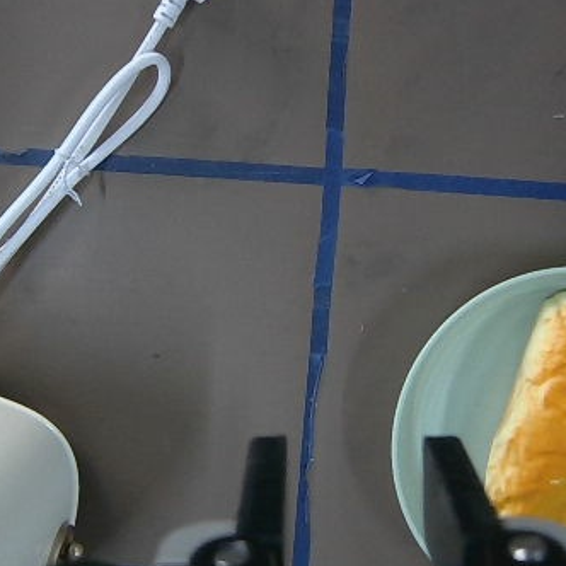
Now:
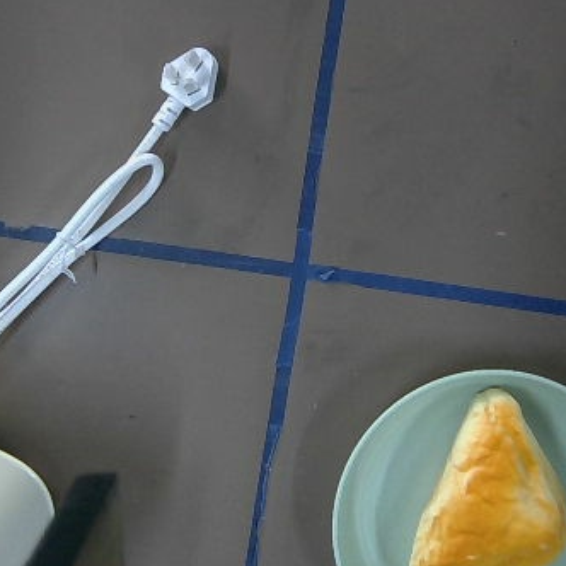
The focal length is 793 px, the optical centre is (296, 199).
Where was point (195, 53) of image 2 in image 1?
out of view
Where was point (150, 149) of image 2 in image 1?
[154, 48]
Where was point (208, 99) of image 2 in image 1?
out of view
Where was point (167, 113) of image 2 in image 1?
[170, 5]
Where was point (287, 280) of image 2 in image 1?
[319, 188]
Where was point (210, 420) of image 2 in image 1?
[245, 352]
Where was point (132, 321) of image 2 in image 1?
[148, 247]
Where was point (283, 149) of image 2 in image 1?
[304, 39]
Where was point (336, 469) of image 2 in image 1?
[391, 398]
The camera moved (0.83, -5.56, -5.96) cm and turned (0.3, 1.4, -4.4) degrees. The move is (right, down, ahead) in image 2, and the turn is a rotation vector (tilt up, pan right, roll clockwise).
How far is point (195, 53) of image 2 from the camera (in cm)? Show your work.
Match in image 1: out of view, so can't triangulate
Depth ~ 47.8 cm
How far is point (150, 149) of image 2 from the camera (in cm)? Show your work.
Match in image 1: (154, 48)
Lens distortion: small
Without the rotation = (154, 48) rotated by (-0.3, -1.4, 4.4) degrees = (146, 40)
Parallax in y = 40 - 149 = -109 px
Pixels from centre = 40 - 199 = -159 px
Depth = (focal length * move down - pixels from centre * move ahead) / parallax = (793 * (-5.56) - (-159) * (-5.96)) / (-109) = (-4409.08 - 947.64) / (-109) = -5356.72 / (-109) = 49.1 cm
